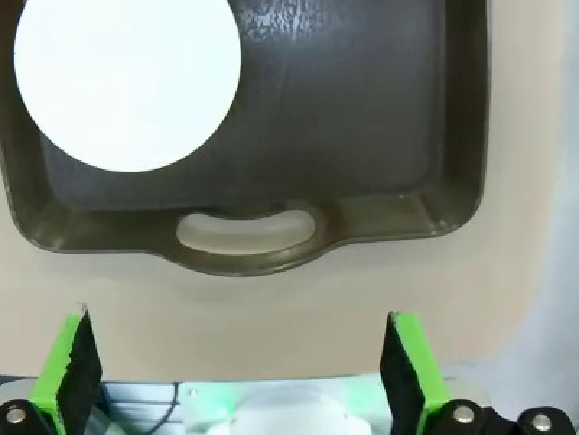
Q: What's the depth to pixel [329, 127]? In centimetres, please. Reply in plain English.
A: About 30.7 cm.
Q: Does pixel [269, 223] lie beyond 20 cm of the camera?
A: yep
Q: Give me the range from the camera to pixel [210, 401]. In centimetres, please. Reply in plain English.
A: 56.0 cm from the camera.
